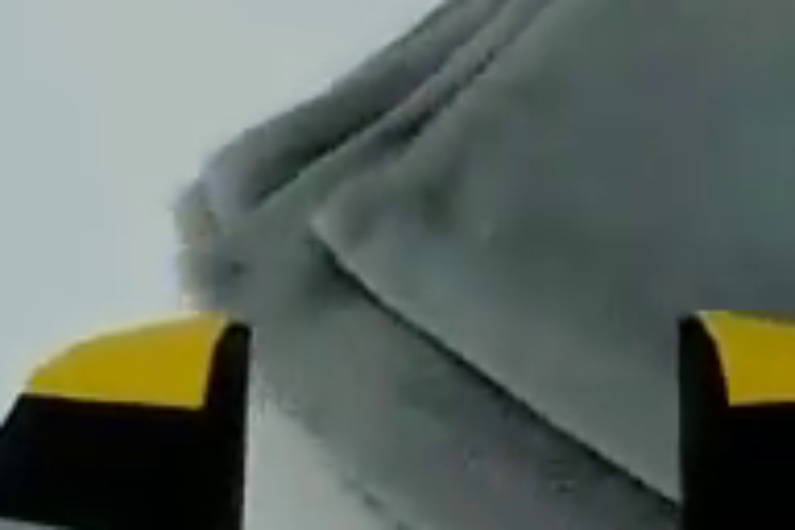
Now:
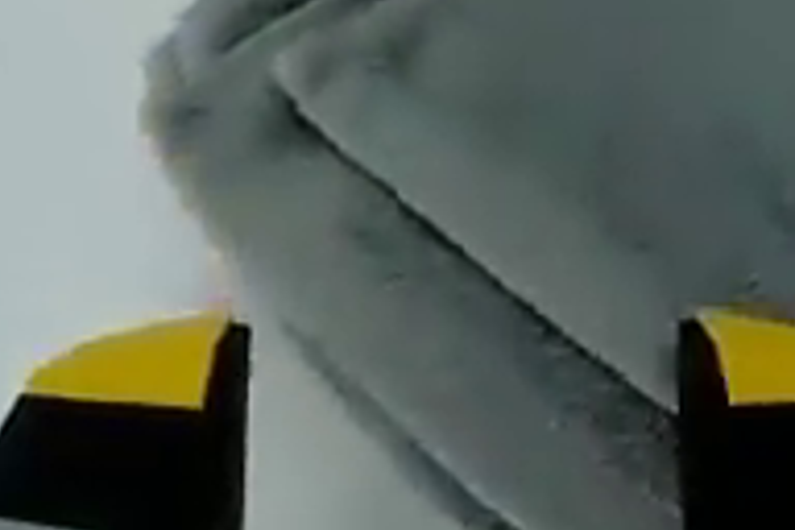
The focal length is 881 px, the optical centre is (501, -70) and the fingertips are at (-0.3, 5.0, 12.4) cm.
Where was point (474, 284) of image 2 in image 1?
[519, 425]
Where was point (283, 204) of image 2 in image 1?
[329, 361]
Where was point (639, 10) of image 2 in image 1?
[667, 137]
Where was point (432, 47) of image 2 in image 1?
[467, 188]
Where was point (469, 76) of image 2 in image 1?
[503, 212]
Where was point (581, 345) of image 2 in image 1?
[620, 466]
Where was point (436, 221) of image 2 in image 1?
[479, 364]
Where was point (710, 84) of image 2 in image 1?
[739, 211]
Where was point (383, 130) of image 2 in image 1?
[425, 283]
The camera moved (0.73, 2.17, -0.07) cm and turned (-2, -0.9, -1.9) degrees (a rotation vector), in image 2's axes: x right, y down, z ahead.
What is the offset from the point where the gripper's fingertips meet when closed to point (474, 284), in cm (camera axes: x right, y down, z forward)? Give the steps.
Same point in image 1: (519, 425)
Lens distortion: too large to triangulate
Depth ≈ 13.9 cm
Right of the camera ≈ -0.4 cm
Down from the camera ≈ 5.9 cm
From the fingertips = (right, down, depth) − fingertips = (-0.4, 5.9, 13.9) − (-0.3, 5.0, 12.4) = (-0.1, 0.9, 1.5) cm
Would the fingertips close on that exact spot? maybe
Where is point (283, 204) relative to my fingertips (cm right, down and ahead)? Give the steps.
Same point in image 1: (329, 361)
Lens distortion: too large to triangulate
Depth ≈ 15.0 cm
Right of the camera ≈ -3.9 cm
Down from the camera ≈ 5.0 cm
From the fingertips = (right, down, depth) − fingertips = (-3.9, 5.0, 15.0) − (-0.3, 5.0, 12.4) = (-3.6, 0.0, 2.6) cm
Would the fingertips close on that exact spot? no
